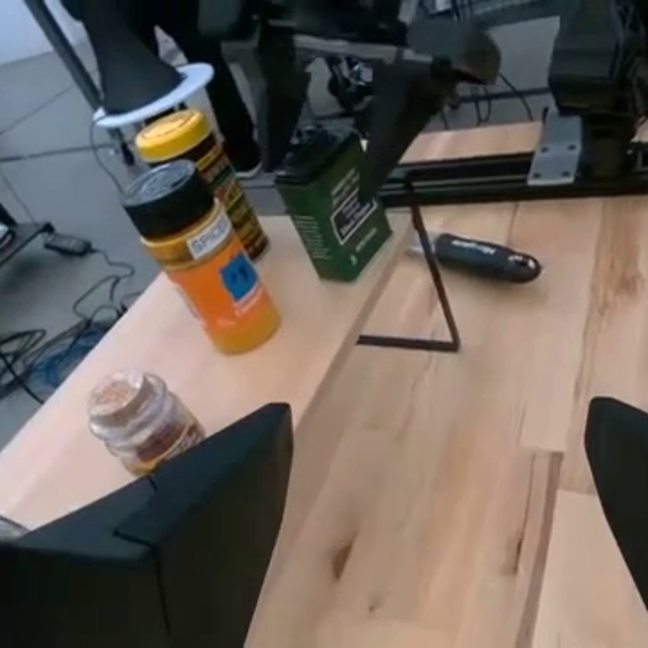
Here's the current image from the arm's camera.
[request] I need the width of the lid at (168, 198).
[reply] 4.4cm
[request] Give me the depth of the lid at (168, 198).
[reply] 29.9cm
